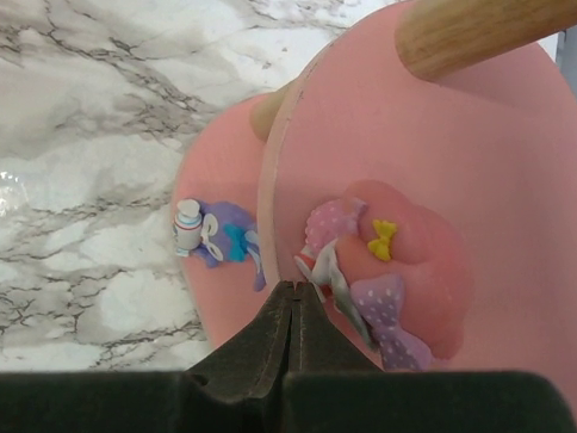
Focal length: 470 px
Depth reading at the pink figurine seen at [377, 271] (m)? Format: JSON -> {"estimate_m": 0.149}
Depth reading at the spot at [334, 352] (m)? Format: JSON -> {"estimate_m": 0.089}
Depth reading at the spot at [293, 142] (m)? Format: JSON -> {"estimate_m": 0.164}
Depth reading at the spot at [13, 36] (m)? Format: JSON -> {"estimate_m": 0.301}
